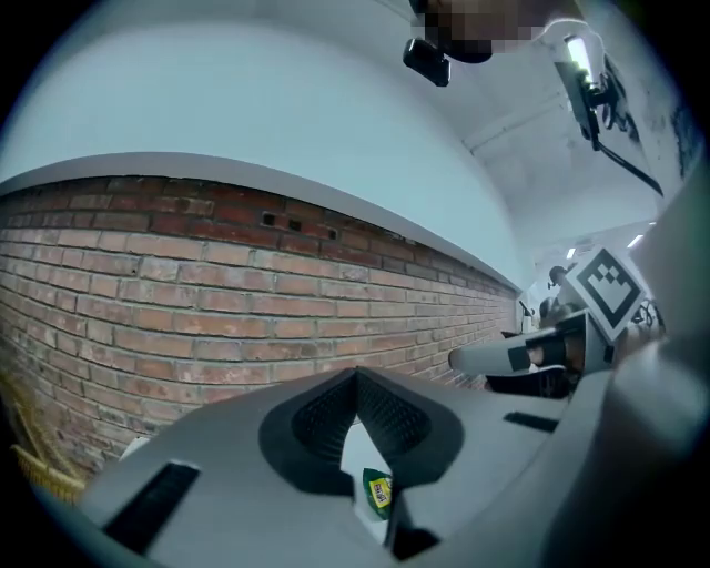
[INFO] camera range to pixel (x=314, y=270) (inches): 18.8
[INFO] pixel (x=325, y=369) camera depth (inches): 17.9
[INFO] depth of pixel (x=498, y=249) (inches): 44.5
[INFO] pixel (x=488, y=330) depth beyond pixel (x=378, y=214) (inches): 27.1
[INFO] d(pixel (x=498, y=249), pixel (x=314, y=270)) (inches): 59.2
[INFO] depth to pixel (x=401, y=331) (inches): 24.5
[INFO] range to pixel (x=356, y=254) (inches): 22.0
